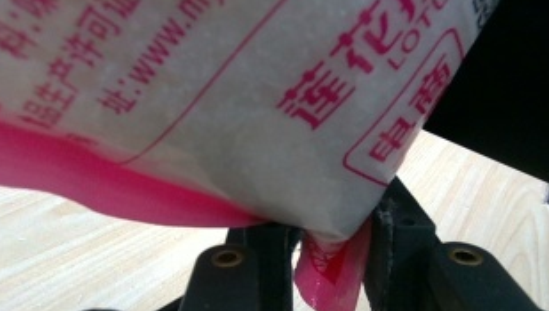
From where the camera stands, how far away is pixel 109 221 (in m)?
0.184

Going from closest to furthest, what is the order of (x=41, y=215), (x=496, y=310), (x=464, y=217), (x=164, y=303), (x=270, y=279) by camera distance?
(x=496, y=310)
(x=270, y=279)
(x=164, y=303)
(x=41, y=215)
(x=464, y=217)

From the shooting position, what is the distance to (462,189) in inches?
10.49

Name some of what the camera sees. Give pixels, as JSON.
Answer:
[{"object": "bag", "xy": [226, 70]}]

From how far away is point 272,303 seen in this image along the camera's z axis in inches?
3.10

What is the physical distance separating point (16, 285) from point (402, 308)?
144 millimetres

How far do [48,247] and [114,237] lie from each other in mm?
26

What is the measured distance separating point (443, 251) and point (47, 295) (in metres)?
0.144

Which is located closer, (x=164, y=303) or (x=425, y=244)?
(x=425, y=244)

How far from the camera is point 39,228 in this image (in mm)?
173

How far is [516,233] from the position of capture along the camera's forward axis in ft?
0.757

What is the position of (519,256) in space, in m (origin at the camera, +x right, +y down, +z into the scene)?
(0.141, 0.058, 0.212)

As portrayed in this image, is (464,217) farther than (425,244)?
Yes

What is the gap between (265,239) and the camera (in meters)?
0.075

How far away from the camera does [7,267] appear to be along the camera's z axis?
0.154 m

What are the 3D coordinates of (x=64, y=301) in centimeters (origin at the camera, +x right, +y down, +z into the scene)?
(-7.8, 5.5, 14.5)

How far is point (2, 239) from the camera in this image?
0.541ft

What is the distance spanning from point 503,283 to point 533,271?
0.184m
